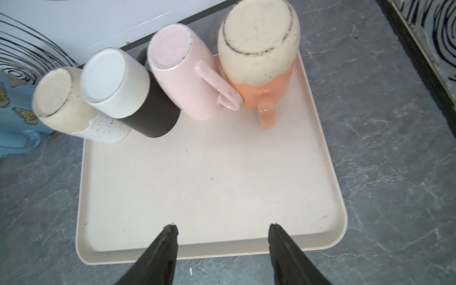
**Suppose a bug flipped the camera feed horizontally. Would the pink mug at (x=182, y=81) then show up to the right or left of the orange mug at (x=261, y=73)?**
right

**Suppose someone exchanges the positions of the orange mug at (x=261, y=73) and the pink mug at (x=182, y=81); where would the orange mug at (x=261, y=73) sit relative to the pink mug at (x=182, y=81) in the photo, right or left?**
left

